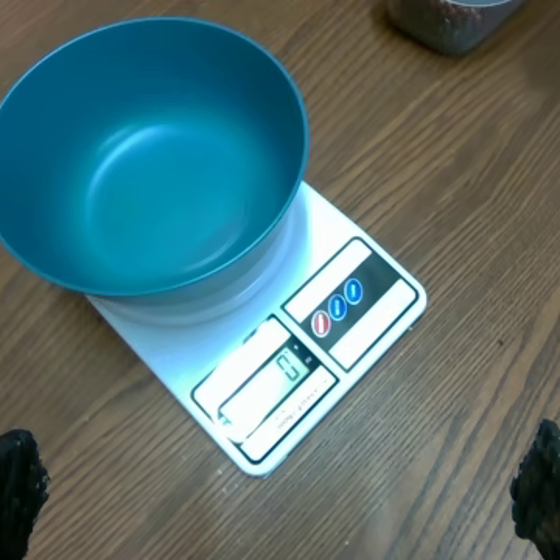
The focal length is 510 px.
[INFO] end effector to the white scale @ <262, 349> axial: 178 mm
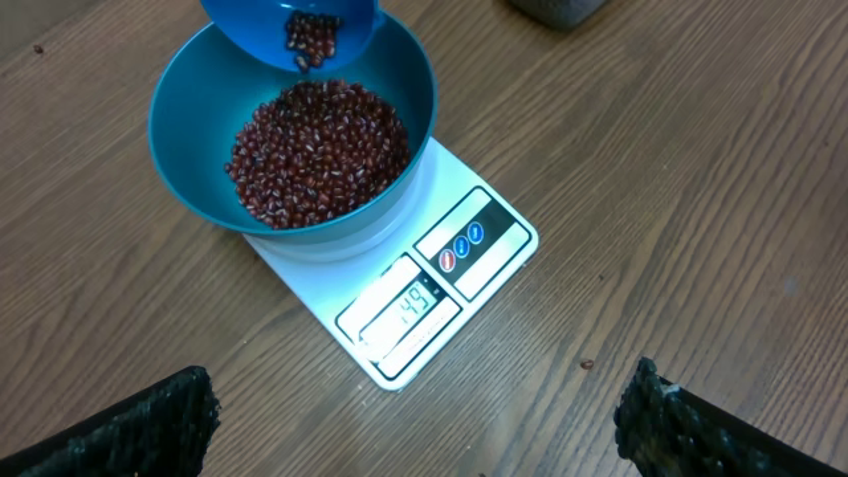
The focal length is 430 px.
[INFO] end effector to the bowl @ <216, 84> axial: 234 mm
